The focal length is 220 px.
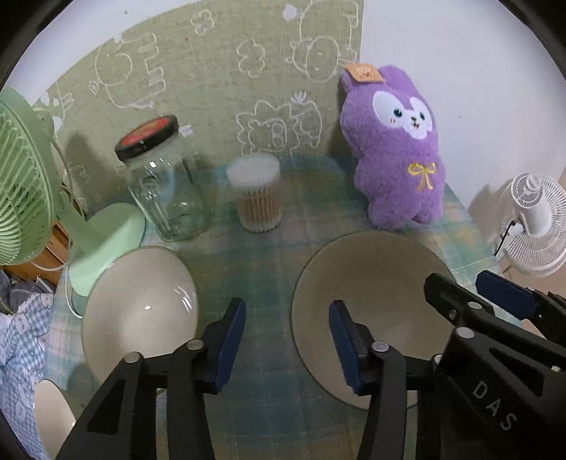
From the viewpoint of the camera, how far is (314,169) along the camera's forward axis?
0.326 m

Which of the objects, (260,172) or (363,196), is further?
(363,196)

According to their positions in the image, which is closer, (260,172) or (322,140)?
(260,172)

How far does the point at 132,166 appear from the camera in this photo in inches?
6.55

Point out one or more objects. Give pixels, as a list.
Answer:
- glass jar (163,180)

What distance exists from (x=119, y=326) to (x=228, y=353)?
0.149 m

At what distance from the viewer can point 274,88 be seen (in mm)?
250

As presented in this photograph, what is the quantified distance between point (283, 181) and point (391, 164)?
0.156m

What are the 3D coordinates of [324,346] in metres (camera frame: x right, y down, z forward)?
(0.025, 0.069, 0.116)

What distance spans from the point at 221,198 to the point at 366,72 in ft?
0.850

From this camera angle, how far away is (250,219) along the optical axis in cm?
24.2

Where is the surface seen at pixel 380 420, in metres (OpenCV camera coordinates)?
(0.026, 0.050, 0.037)

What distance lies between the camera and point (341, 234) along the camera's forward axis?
24.7cm

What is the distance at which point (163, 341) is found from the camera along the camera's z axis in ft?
0.512

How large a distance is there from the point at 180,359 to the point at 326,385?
2.99 inches

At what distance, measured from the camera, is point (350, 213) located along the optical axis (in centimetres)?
26.7

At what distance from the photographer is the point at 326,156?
35.2 cm

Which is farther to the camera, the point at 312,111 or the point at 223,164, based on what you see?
the point at 223,164
